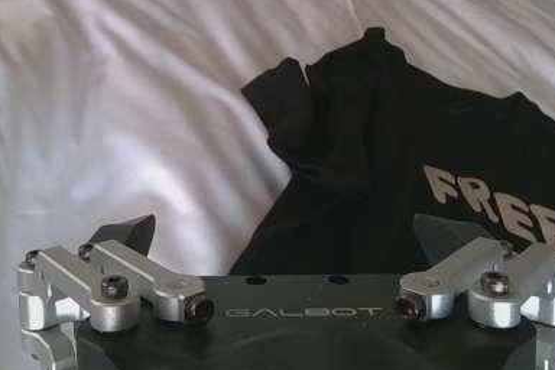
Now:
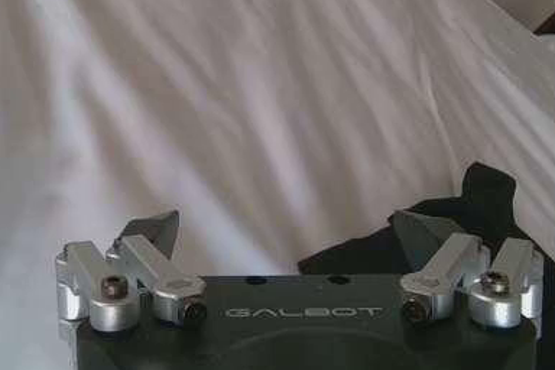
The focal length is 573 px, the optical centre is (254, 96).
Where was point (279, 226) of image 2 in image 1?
[229, 77]
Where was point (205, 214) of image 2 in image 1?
[181, 72]
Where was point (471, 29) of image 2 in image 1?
out of view
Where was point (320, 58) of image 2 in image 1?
out of view
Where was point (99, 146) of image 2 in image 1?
[117, 50]
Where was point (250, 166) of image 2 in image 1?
[208, 53]
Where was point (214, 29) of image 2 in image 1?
out of view
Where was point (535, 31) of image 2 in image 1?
out of view
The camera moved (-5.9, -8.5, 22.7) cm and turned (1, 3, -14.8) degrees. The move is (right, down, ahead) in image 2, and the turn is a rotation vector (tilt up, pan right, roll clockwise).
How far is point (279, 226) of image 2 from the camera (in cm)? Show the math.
In image 1: (229, 77)
Lens distortion: small
Corrected for the turn = (229, 77) rotated by (-1, -3, 14.8) degrees = (204, 77)
Disparity in y = 77 - 226 = -149 px
Pixels from centre = 77 - 96 = -19 px
Depth = (focal length * move down - pixels from centre * move ahead) / disparity = (573 * (-8.5) - (-19) * 22.7) / (-149) = (-4870.5 - (-431.3)) / (-149) = -4439.2 / (-149) = 29.8 cm
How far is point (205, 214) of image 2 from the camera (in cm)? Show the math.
In image 1: (181, 72)
Lens distortion: small
Corrected for the turn = (181, 72) rotated by (-1, -3, 14.8) degrees = (158, 60)
Disparity in y = 60 - 214 = -154 px
Pixels from centre = 60 - 96 = -36 px
Depth = (focal length * move down - pixels from centre * move ahead) / disparity = (573 * (-8.5) - (-36) * 22.7) / (-154) = (-4870.5 - (-817.2)) / (-154) = -4053.3 / (-154) = 26.3 cm
